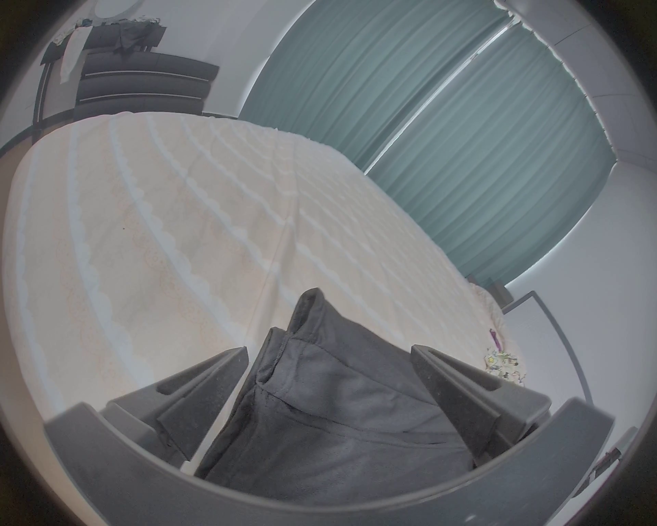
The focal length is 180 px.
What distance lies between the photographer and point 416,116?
105.4 centimetres

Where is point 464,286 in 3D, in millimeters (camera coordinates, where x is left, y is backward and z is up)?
(-856, -946, -146)

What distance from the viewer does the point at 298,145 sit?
2.047 feet

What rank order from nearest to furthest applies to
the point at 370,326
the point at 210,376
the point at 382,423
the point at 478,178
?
the point at 210,376 < the point at 382,423 < the point at 370,326 < the point at 478,178

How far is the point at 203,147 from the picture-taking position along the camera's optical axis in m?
0.254

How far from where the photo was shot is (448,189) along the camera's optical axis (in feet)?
4.056

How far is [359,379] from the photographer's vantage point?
0.160 m

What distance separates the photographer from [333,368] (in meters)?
0.154

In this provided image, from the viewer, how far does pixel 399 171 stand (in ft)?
4.313

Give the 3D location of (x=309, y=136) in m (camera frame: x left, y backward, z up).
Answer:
(0.180, -1.423, 1.166)

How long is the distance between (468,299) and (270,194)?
1066 millimetres

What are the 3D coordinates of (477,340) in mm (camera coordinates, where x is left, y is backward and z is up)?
(-561, -515, -290)

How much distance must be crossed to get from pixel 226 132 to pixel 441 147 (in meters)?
1.500

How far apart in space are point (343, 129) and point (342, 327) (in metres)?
1.652

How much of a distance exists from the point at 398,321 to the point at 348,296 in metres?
0.112

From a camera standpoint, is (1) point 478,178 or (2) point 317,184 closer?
(2) point 317,184

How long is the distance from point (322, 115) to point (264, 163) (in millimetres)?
1435

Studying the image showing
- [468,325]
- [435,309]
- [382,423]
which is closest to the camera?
[382,423]

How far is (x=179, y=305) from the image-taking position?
0.367 ft

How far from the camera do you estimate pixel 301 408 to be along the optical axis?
11.2 centimetres

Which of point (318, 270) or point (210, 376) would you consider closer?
point (210, 376)

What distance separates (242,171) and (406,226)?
75.8cm

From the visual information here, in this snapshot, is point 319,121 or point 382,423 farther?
point 319,121
